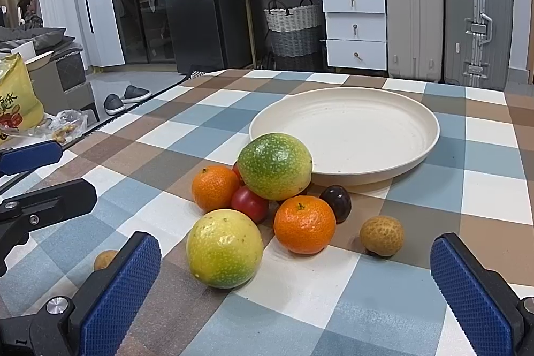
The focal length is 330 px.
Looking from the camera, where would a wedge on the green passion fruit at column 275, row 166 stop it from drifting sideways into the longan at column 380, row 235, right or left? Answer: Right.
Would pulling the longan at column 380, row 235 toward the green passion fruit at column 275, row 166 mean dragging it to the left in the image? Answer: Yes.
